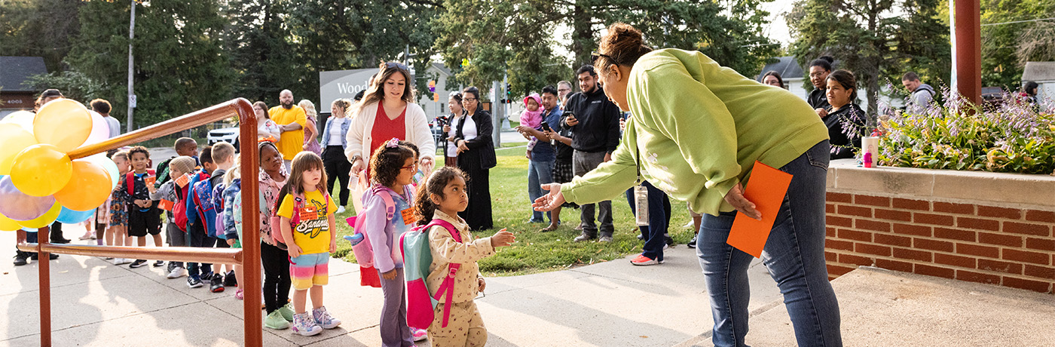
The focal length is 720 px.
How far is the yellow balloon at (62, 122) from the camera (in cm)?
348.4
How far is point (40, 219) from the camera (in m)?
3.551
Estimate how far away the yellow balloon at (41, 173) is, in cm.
326.8
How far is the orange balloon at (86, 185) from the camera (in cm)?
353.3
